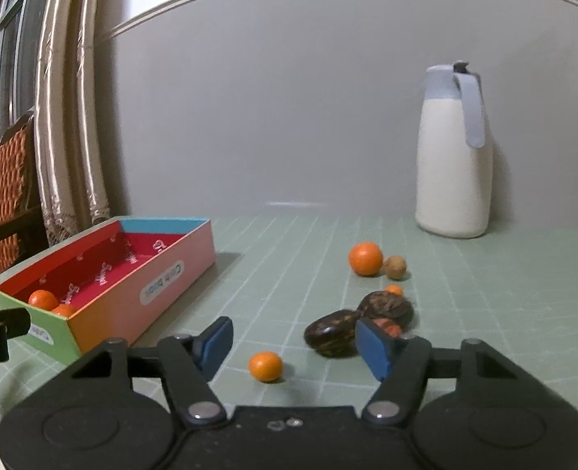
Is the separation between the surface at (256, 118) and the camera under 30 cm?
no
Work out which of the surface at (85, 294) and the surface at (498, 105) is closer to the camera.
Looks like the surface at (85, 294).
What is the distance between the camera and the surface at (70, 119)?
It's 64.2 cm away.
The surface at (501, 172) is how far from the camera?
It's roughly 48.2 cm from the lens.
Camera distance of the surface at (505, 130)?
The depth is 45.5 cm.
The surface at (274, 127) — depth?
The surface at (274, 127) sits about 59.8 cm away.
